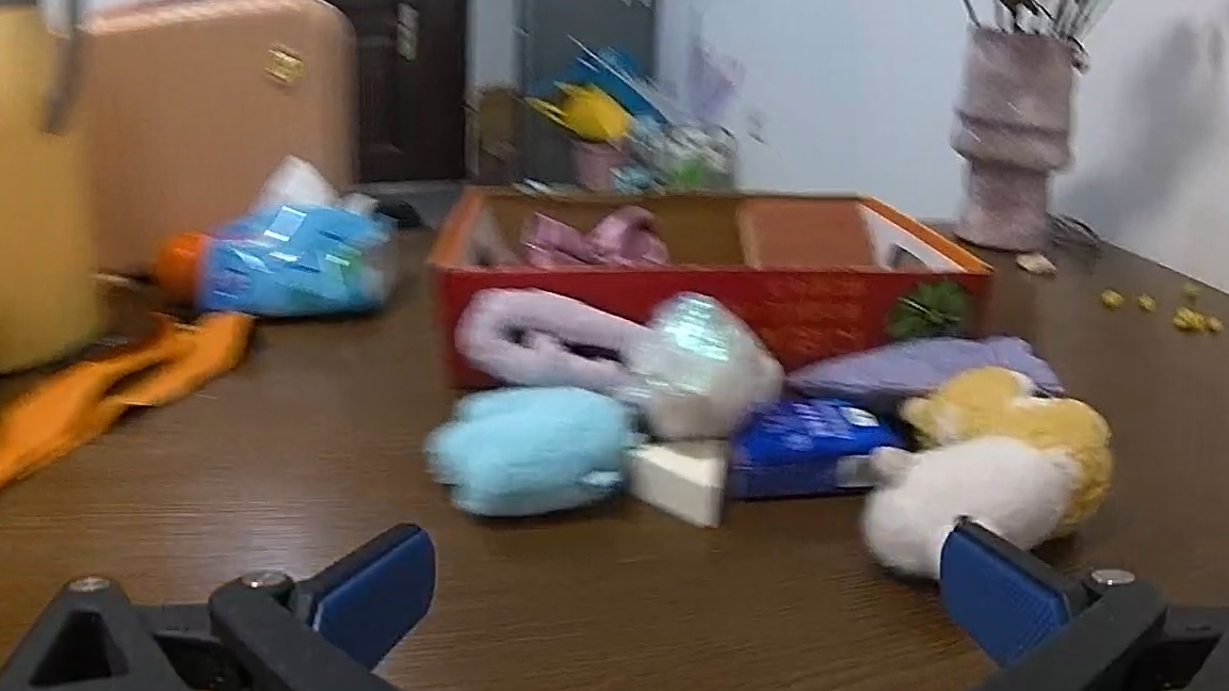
> How much does the blue plush at (513,453) measure along its longest side? Roughly is fine.
Around 9 centimeters long.
> So which is further, the lilac cloth at (898,371) or the blue plush at (513,453)?
The lilac cloth lies farther out.
